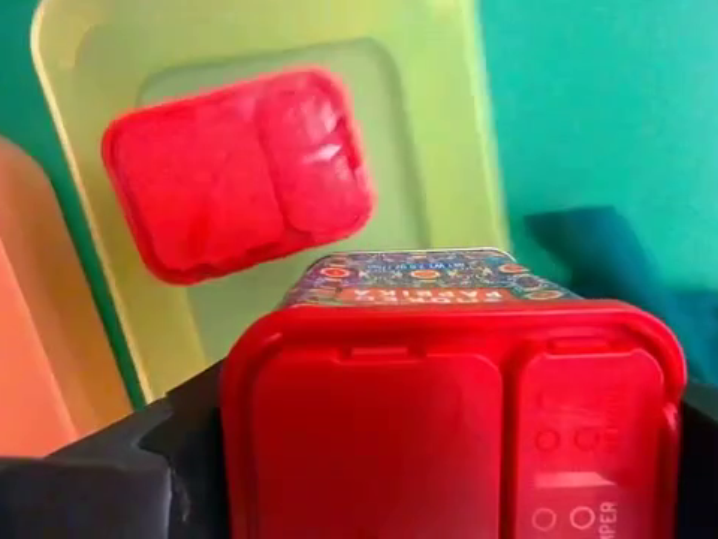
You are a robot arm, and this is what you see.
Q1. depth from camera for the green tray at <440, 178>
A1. 8.8 inches

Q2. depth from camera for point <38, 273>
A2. 5.8 inches

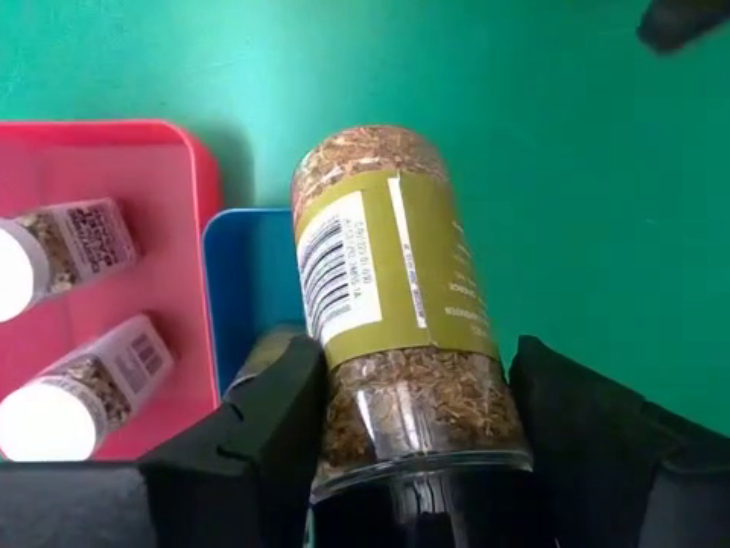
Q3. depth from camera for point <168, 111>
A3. 11.6 inches

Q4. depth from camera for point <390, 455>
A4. 3.2 inches

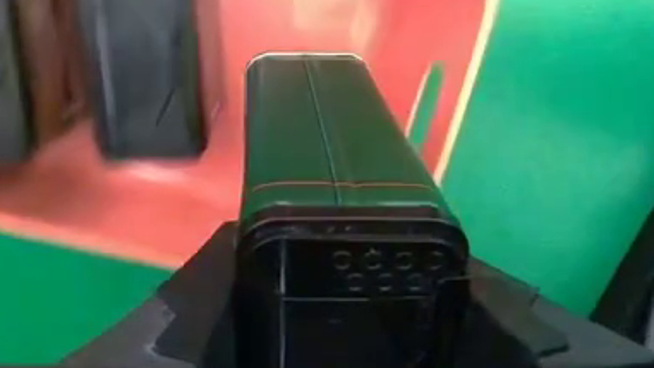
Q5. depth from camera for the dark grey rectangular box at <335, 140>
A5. 3.7 inches

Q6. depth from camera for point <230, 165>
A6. 8.9 inches

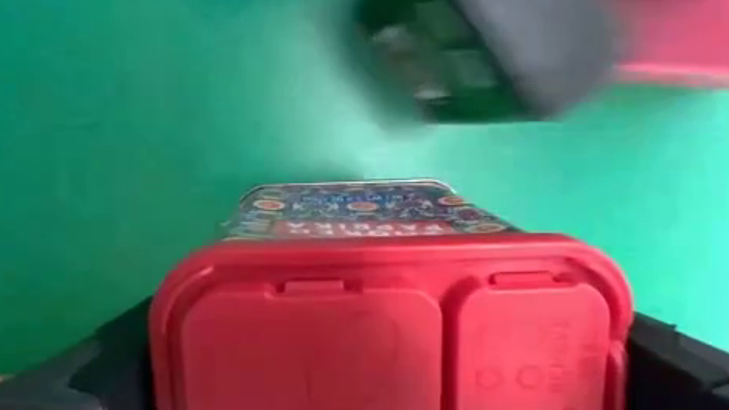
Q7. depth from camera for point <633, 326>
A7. 3.1 inches

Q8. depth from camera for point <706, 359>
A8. 2.8 inches

